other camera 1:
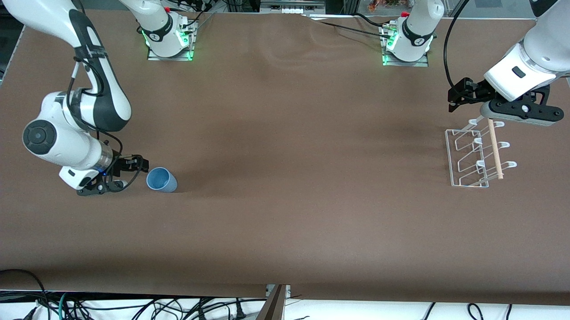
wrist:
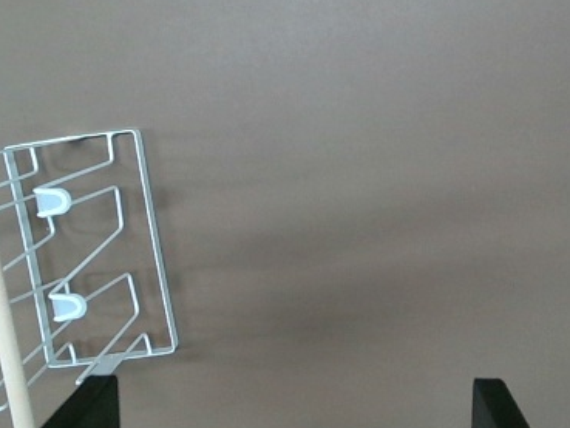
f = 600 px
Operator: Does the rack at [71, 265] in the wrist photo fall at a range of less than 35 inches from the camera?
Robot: yes
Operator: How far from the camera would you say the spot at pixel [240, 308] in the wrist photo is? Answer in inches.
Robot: 24
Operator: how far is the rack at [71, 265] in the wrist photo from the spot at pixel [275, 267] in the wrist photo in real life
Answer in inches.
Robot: 8
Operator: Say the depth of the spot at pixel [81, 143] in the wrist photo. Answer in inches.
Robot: 23
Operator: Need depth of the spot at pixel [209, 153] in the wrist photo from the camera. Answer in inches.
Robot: 23
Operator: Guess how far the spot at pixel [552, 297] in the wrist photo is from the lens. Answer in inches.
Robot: 23
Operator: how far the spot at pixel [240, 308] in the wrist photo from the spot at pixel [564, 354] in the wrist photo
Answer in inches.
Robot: 13
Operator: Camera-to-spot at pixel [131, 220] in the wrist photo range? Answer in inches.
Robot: 24
